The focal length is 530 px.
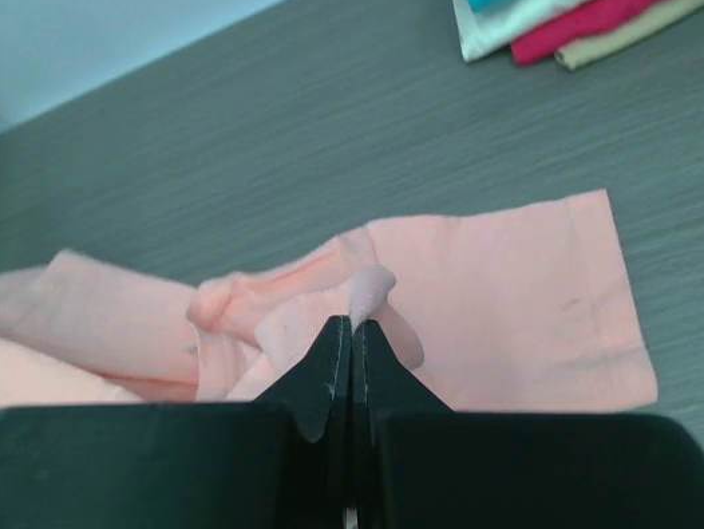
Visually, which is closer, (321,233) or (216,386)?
(216,386)

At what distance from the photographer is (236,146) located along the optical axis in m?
0.52

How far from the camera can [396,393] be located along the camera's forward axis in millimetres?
90

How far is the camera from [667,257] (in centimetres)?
33.2

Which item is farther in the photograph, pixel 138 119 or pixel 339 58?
pixel 138 119

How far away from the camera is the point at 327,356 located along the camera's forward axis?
110 millimetres

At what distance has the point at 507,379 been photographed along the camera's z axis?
33.5cm

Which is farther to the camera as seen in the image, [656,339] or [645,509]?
[656,339]

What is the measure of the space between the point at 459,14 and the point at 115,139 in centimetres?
39.9

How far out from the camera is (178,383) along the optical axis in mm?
399

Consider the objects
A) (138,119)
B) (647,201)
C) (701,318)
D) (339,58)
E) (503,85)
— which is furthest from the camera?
(138,119)

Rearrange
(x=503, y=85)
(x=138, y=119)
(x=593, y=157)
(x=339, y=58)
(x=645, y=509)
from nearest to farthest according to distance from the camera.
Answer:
(x=645, y=509) < (x=593, y=157) < (x=503, y=85) < (x=339, y=58) < (x=138, y=119)

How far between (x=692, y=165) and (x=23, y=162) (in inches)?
27.87

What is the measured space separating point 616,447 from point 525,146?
1.326ft

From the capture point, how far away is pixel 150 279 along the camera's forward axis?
0.47 metres

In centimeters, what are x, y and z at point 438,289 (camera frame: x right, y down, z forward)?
(6.2, 1.8, 37.7)

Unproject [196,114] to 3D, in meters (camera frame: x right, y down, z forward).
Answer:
(-0.168, -0.161, 0.568)

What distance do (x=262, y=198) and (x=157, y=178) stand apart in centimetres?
14.0

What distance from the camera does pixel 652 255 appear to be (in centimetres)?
33.6

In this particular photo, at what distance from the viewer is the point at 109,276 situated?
0.48 meters

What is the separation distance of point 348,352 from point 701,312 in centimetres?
29.0

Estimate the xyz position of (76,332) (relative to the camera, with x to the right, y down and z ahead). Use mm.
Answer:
(-226, 56, 432)

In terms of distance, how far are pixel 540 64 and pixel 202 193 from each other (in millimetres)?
326
